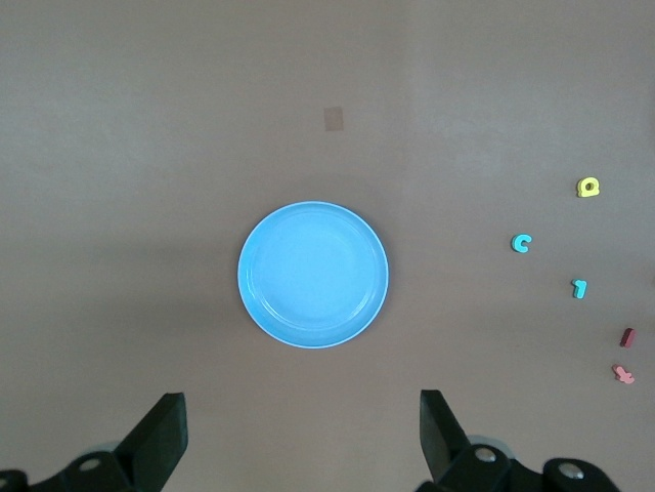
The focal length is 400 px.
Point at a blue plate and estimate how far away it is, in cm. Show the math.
Pixel: (312, 261)
Endpoints: (237, 275), (388, 275)
Size in pixels = 388 - 237 = 151 px
Real size: about 19.9 cm
Distance = focal length * real size / size in pixels = 400 * 19.9 / 151 = 52.7 cm
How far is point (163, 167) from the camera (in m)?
0.521
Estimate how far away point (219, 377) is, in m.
0.575
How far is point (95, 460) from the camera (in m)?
0.104
